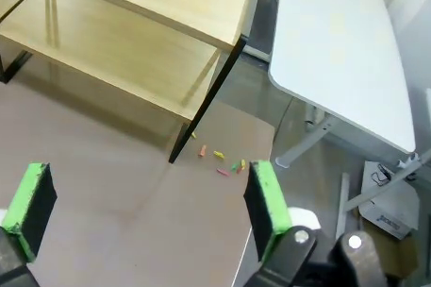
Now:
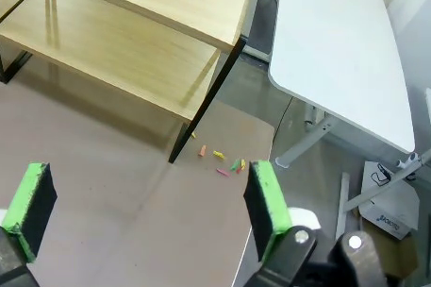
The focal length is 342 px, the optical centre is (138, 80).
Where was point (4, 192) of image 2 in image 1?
[3, 192]
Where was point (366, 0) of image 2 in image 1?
[366, 0]
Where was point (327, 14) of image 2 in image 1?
[327, 14]
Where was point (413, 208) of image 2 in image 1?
[413, 208]
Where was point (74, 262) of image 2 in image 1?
[74, 263]
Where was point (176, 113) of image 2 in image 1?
[176, 113]
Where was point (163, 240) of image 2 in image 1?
[163, 240]
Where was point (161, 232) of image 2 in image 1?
[161, 232]
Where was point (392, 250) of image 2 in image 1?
[392, 250]
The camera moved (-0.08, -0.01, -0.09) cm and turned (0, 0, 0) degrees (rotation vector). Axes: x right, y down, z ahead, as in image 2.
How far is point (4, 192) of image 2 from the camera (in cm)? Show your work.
Match in image 1: (3, 192)
Lens distortion: too large to triangulate
Estimated depth ≈ 55.8 cm
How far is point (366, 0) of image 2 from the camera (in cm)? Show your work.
Match in image 1: (366, 0)
Lens distortion: too large to triangulate
Estimated depth ≈ 127.2 cm
